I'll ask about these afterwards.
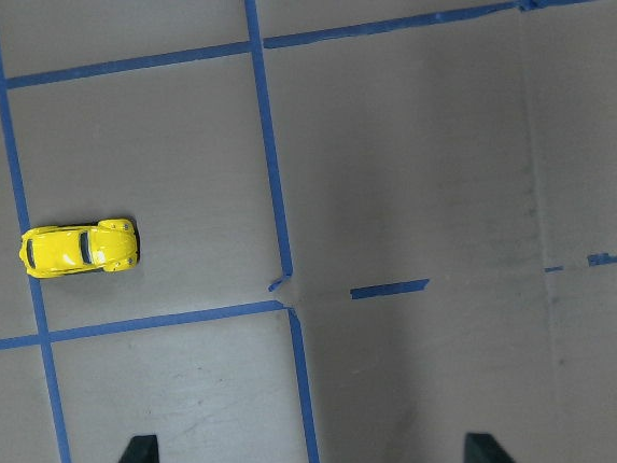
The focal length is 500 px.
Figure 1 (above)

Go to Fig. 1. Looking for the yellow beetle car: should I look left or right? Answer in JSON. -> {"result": "left"}
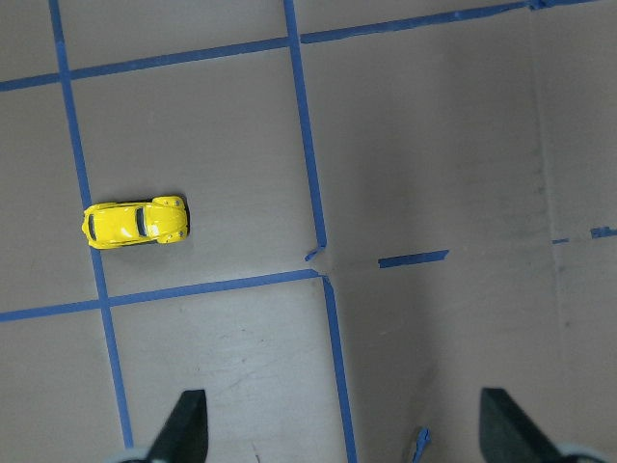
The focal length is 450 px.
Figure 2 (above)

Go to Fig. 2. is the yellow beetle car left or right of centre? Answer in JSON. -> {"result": "left"}
